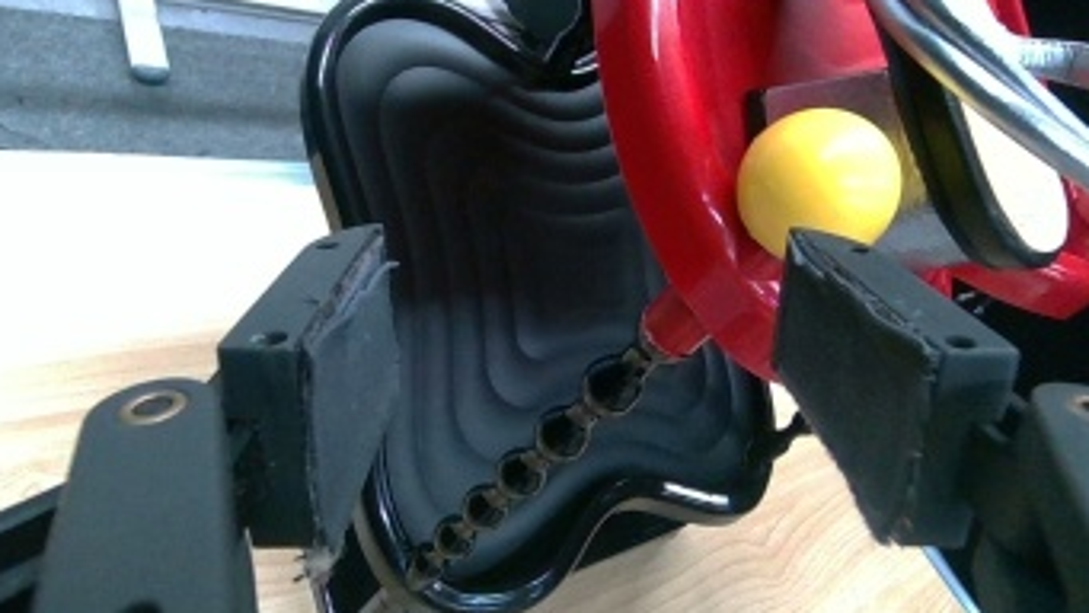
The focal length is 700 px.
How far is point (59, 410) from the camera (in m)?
0.362
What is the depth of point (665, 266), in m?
0.156
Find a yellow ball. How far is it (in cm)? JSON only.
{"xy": [819, 183], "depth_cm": 13.2}
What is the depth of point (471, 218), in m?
0.354
